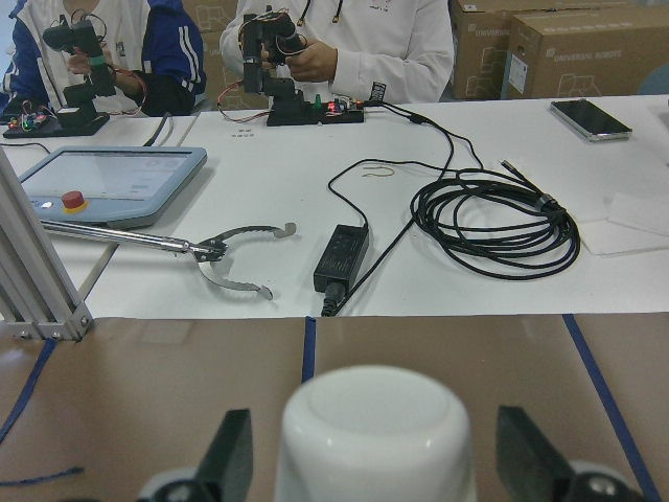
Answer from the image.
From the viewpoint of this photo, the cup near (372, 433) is 4.3 inches away.
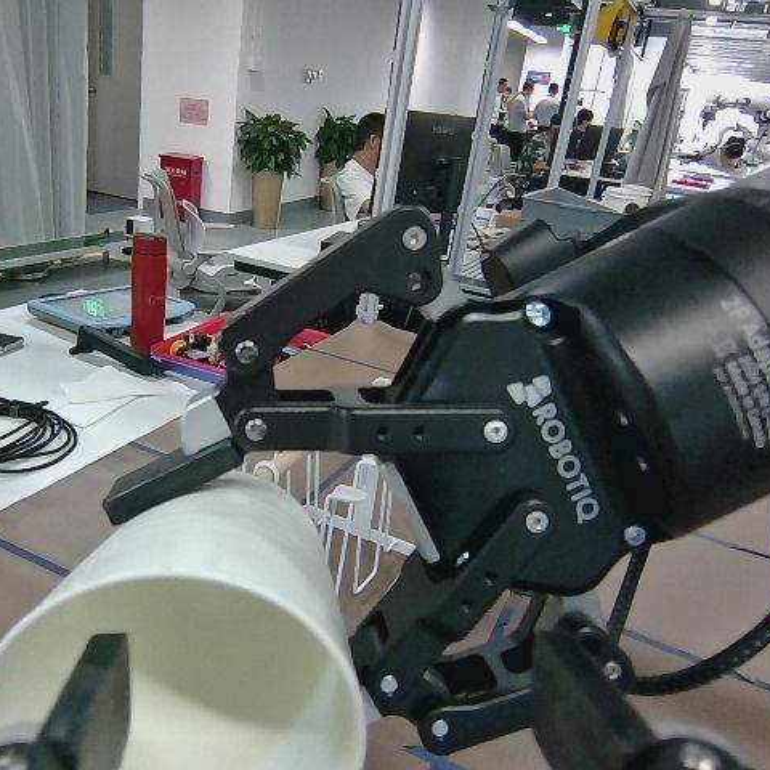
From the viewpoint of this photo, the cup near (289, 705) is 8.0 inches away.
